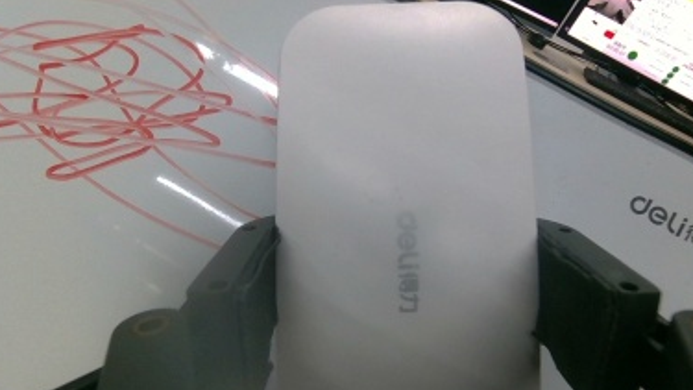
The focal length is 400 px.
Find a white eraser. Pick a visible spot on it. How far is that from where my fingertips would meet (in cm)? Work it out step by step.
Where the fingertips would meet: at (396, 243), depth ~ 11.2 cm
White eraser: at (407, 261), depth ~ 8.8 cm
Ahead = object depth - fingertip depth = 8.8 - 11.2 = -2.4 cm
Right of the fingertips ~ 0.0 cm
Down from the fingertips ~ 0.3 cm
Distance = sqrt(ahead**2 + right**2 + down**2) = sqrt((-2.4)**2 + 0.0**2 + 0.3**2) = 2.4 cm
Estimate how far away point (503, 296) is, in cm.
8.8
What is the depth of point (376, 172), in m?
0.090
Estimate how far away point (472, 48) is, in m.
0.093
